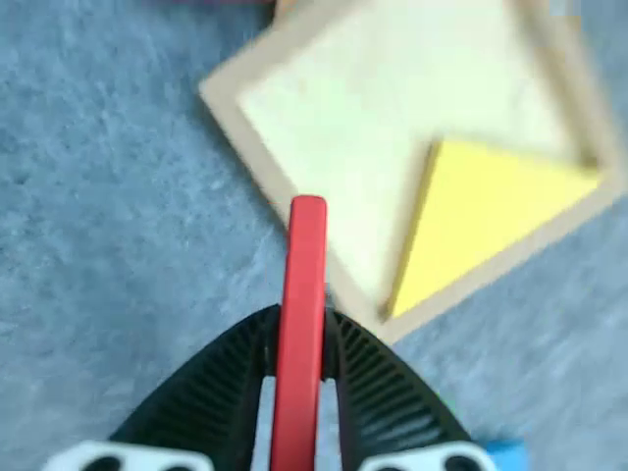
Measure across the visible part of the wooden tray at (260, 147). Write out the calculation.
True span ≈ 12.9 cm
Edges: (276, 213), (578, 18)
Apparent span = √((578 − 276)² + (213 − 18)²) = 359 px
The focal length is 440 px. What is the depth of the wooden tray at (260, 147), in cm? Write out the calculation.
Distance from the camera = focal length × true span ÷ apparent span = 440 × 12.9 ÷ 359 = 15.8 cm
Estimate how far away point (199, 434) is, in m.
0.080
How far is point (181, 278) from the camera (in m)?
0.174
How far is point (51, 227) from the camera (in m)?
0.165
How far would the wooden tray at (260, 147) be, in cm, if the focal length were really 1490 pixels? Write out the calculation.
Distance from the camera = focal length × true span ÷ apparent span = 1490 × 12.9 ÷ 359 = 53.5 cm
